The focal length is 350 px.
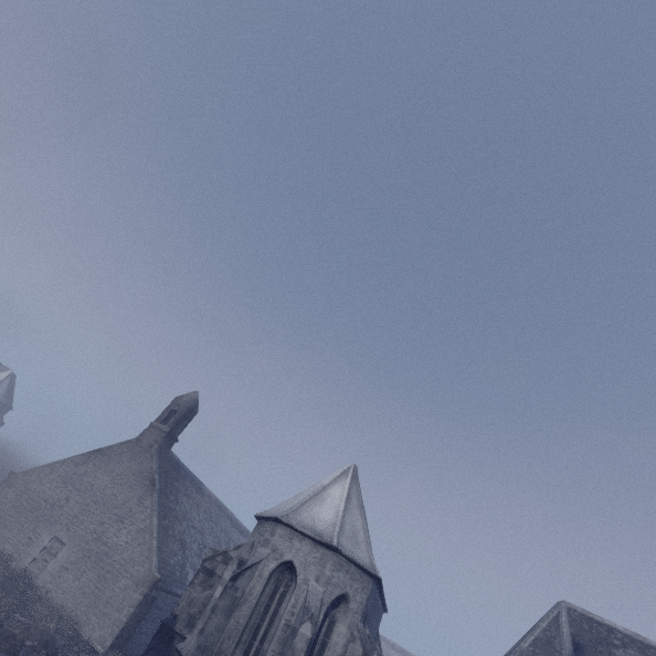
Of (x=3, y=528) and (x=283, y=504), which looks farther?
(x=3, y=528)

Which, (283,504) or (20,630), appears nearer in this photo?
(20,630)

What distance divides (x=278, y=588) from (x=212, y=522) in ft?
56.3

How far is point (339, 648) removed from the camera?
13651 mm

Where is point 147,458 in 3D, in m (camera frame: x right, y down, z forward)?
(-11.62, 8.59, 22.89)

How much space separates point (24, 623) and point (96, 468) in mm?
11198

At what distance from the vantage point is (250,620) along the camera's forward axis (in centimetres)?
1362

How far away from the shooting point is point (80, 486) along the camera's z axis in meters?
22.2

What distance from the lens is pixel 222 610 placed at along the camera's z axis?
1336cm

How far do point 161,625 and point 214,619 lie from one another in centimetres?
358

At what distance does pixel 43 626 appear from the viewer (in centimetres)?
1270

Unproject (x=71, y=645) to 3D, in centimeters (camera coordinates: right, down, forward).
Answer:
(-990, 1234, 1362)

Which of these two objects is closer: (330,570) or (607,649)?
(330,570)

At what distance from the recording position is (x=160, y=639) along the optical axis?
1450cm

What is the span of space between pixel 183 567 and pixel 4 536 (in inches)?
402

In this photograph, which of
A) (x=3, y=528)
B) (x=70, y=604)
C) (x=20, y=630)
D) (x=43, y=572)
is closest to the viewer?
(x=20, y=630)

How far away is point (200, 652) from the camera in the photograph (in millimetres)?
12605

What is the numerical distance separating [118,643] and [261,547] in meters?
8.60

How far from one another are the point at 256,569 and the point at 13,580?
1242 centimetres

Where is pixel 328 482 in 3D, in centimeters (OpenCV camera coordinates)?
(5, 823, 1848)

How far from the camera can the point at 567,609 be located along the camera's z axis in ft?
59.9

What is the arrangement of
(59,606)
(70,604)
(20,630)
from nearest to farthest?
1. (20,630)
2. (59,606)
3. (70,604)

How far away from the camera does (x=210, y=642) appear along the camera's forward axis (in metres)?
12.9
